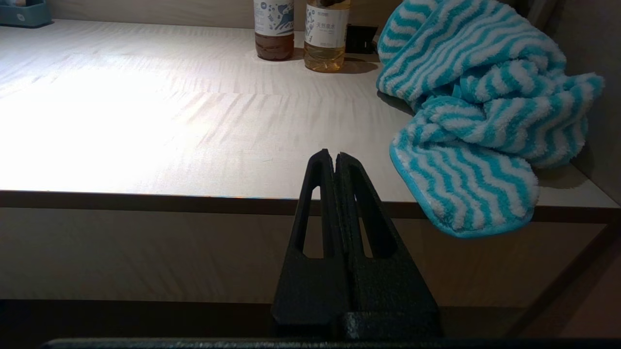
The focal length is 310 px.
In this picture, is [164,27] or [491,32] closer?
[491,32]

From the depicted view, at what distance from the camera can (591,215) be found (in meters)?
0.276

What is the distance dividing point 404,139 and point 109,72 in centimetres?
42.8

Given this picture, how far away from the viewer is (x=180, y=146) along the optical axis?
314 millimetres

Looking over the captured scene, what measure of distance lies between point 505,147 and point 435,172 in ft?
0.230

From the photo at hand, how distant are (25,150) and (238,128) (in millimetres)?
201

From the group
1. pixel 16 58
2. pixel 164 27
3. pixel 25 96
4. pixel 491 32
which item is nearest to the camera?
pixel 491 32

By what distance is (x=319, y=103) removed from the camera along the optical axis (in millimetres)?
408

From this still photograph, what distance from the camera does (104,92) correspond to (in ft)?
1.312

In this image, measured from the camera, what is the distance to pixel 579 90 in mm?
263

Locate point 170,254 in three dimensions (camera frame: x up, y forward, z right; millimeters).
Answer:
(-78, 305, -138)

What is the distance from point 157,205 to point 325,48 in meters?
0.335

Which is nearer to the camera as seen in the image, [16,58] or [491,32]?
[491,32]

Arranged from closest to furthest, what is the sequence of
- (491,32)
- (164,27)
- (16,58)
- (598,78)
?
(598,78), (491,32), (16,58), (164,27)

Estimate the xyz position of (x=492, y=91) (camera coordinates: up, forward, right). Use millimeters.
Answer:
(80, 296, 173)

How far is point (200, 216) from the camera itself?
10.64 inches

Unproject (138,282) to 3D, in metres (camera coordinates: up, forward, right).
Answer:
(-0.116, 0.336, -0.188)

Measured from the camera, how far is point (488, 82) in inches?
11.72

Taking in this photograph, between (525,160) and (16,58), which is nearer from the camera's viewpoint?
(525,160)

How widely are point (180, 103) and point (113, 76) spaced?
0.457 ft

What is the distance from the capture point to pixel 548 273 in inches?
13.02

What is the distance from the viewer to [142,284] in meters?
0.339

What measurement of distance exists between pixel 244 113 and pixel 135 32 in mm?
413
